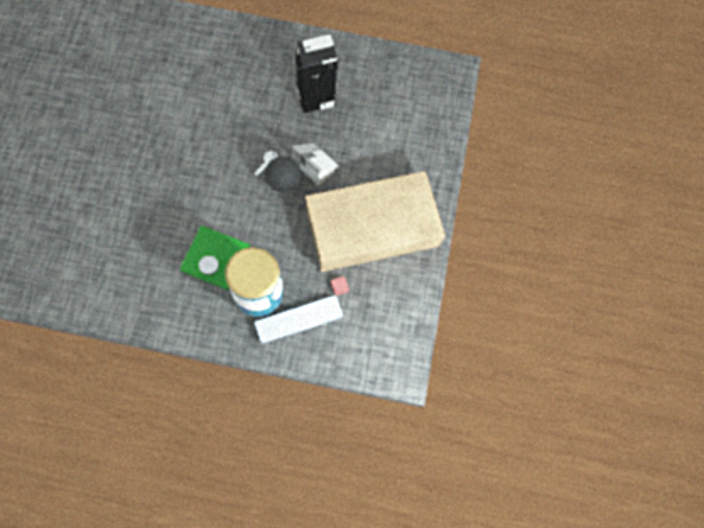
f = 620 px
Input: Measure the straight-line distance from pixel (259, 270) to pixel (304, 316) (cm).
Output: 12.0
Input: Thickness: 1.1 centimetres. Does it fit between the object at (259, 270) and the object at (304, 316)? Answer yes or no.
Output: no
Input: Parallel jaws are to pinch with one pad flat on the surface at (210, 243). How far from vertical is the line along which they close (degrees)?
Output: 0
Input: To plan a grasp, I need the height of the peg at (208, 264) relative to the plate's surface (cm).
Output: 1.0
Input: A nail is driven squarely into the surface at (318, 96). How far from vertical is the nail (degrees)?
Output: 90
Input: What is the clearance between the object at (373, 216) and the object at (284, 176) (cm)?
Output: 2.9
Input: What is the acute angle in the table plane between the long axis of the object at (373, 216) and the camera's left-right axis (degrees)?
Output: 14
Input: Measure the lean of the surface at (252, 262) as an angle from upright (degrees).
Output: 90
